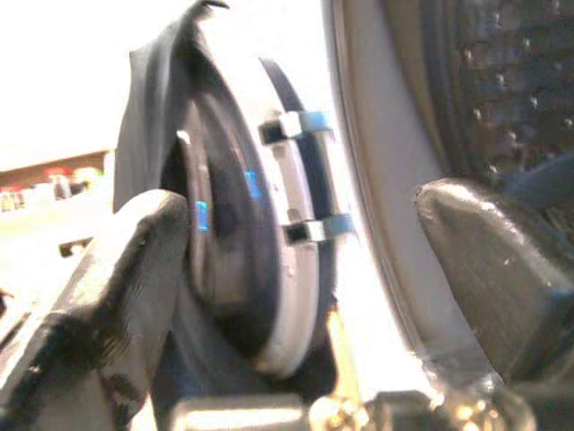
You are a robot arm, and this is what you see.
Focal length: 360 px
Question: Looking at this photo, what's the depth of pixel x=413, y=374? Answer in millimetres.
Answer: 222

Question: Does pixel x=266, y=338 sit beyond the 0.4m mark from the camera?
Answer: Nope.

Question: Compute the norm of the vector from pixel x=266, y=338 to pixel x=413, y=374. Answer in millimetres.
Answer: 130

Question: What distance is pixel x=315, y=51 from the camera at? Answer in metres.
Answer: 0.253

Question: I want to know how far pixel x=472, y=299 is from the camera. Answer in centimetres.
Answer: 8.0

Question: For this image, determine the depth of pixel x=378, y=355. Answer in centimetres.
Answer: 26.9

